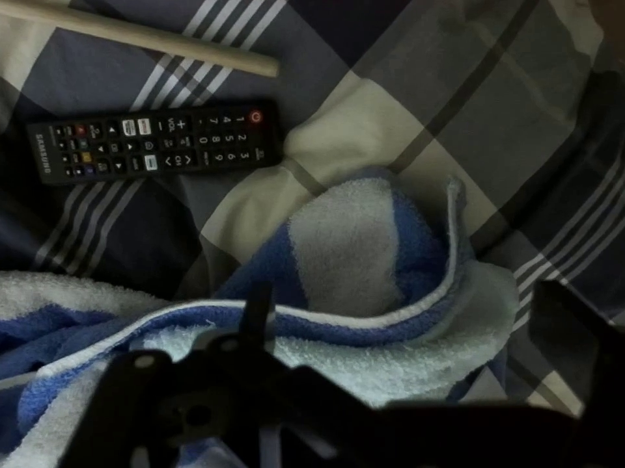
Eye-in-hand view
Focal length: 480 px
The z-distance from the camera to the spot at (317, 422) is 8.2 centimeters.
The camera is separated from the spot at (297, 30) by 30.3 centimeters.
The light blue towel at (363, 363) sits 24.4 centimeters from the camera.
